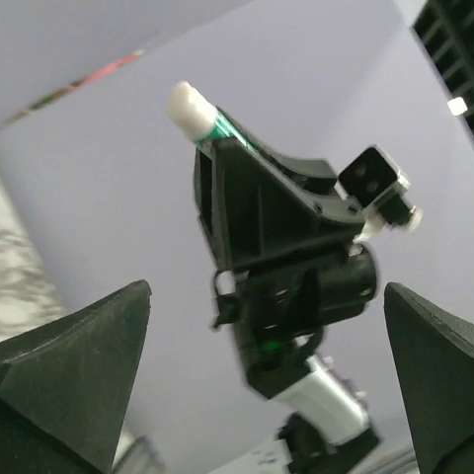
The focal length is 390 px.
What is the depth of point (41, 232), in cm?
84.3
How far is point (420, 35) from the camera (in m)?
2.752
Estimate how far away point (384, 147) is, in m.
0.828
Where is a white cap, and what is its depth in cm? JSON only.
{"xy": [193, 113], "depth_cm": 17.0}
